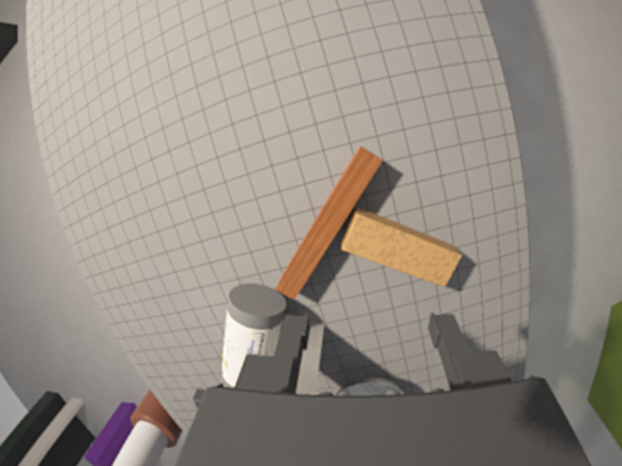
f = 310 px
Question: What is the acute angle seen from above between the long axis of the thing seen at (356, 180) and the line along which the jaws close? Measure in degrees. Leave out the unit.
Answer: 58

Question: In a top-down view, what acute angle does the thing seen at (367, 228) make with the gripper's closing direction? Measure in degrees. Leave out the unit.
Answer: 22

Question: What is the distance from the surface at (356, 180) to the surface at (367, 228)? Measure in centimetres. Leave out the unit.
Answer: 3.9

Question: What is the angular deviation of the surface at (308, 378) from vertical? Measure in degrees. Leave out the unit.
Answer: 0

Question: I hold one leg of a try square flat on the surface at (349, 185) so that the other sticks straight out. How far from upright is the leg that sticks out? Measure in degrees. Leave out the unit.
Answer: 0

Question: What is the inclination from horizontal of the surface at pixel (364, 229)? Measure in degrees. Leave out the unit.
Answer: 0

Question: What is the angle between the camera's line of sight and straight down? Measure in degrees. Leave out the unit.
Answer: 19

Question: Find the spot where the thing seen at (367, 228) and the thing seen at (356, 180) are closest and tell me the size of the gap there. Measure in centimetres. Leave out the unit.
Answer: 0.5

